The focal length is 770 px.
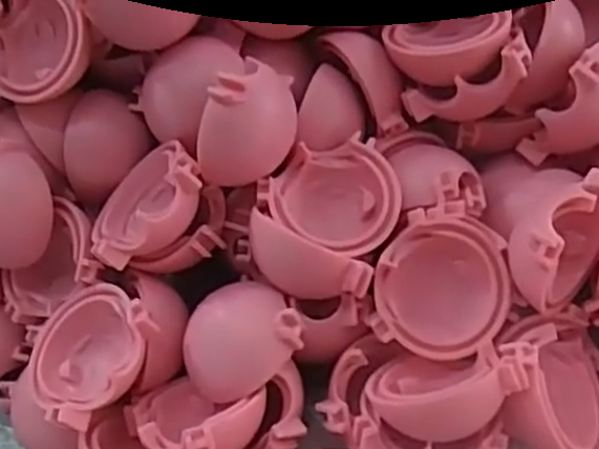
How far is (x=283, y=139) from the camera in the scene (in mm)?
178

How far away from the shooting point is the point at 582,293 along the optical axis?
17.8 cm

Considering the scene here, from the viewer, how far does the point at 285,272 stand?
169 mm

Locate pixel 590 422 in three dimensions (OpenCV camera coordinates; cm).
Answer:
(6.4, 4.3, 17.0)

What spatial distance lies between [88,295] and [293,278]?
4.9 cm

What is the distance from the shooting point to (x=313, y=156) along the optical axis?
18.2cm

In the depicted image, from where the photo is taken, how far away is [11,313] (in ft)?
0.62

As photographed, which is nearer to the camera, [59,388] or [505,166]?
[59,388]

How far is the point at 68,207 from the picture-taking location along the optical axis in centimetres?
18.5

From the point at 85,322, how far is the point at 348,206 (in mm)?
68

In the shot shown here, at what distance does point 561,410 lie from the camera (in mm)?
173

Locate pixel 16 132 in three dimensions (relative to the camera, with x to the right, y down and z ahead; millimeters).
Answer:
(-70, -23, 187)

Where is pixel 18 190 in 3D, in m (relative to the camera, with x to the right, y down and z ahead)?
(-0.066, -0.008, 0.180)

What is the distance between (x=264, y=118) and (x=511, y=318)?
0.07 meters

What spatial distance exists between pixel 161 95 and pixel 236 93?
0.03 meters

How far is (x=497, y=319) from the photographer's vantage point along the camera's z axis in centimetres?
16.9

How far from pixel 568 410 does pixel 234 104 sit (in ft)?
0.33

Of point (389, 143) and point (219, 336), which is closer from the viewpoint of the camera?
point (219, 336)

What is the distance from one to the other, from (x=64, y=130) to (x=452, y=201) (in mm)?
95

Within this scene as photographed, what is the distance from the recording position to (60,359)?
0.577 ft
